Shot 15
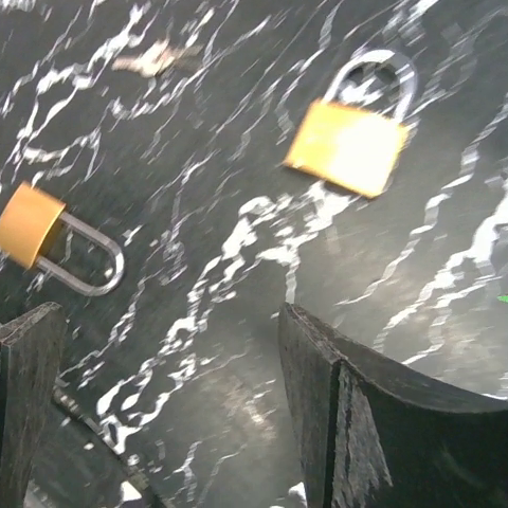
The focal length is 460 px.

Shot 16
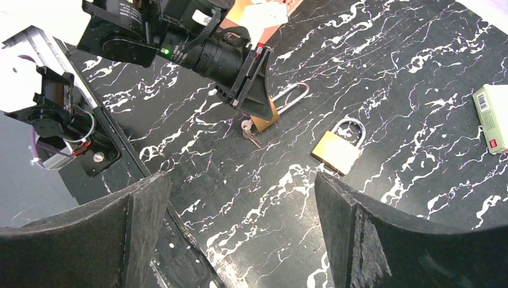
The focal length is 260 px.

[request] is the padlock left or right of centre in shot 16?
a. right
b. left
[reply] a
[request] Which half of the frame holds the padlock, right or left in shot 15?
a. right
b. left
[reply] a
